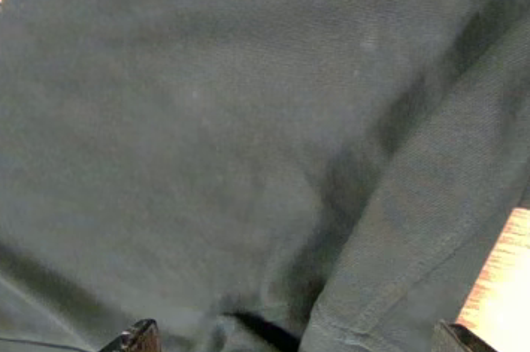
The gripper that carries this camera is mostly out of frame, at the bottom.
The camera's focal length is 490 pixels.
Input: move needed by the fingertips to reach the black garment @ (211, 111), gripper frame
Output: Left: 4.6 cm, up: 0.0 cm, forward: 14.7 cm.
